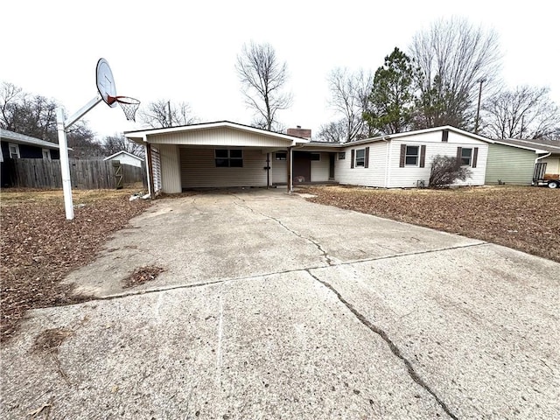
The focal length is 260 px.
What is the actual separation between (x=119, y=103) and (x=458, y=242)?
795 centimetres

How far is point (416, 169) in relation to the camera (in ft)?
44.8

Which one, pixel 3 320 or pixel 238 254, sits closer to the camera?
pixel 3 320

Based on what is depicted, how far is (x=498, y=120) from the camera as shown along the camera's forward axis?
29.2m

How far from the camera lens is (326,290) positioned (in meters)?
2.49

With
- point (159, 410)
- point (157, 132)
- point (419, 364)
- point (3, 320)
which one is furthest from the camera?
point (157, 132)

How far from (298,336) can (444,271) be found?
2089 millimetres

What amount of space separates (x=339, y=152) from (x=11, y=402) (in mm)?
17521

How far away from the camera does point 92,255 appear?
3.56 meters

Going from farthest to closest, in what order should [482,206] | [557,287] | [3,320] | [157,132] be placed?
[157,132] → [482,206] → [557,287] → [3,320]

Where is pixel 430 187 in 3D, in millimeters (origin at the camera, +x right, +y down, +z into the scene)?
(7926, -1172, 13539)

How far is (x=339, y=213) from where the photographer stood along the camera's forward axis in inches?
270

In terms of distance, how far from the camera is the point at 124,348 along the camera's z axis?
1687mm

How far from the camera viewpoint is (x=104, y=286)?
2.58m

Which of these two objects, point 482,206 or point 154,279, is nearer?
point 154,279

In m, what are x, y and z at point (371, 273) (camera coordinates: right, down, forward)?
(1.02, 0.71, 2.88)

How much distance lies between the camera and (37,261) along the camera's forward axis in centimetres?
321

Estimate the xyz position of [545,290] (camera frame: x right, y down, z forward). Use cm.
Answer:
(257, 78, 250)

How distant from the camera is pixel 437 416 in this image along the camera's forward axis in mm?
1220

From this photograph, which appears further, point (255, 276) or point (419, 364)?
point (255, 276)

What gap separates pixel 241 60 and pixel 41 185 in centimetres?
1802

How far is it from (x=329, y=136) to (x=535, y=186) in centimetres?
2062

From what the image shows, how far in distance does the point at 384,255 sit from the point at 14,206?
1002 cm
